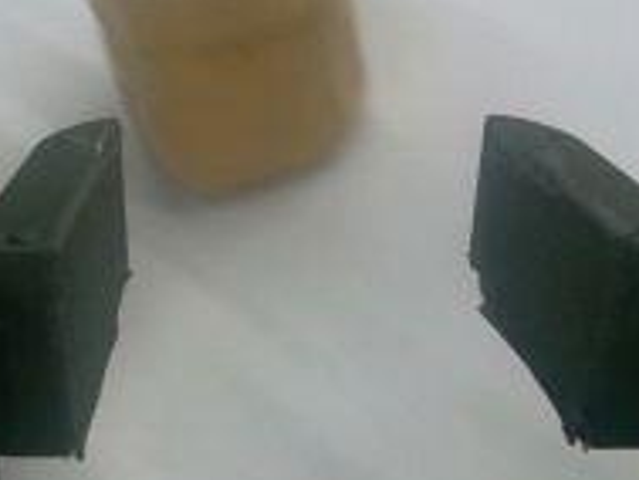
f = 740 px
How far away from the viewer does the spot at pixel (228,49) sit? I'd say 171 millimetres.
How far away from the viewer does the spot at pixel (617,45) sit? I'd say 243 millimetres.
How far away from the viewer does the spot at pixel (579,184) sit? I'd say 87 millimetres.
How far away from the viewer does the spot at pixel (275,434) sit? I'd say 175 millimetres.
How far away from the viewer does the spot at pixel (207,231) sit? I'd say 212 millimetres.
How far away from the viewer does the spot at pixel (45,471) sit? I'd say 173 millimetres.
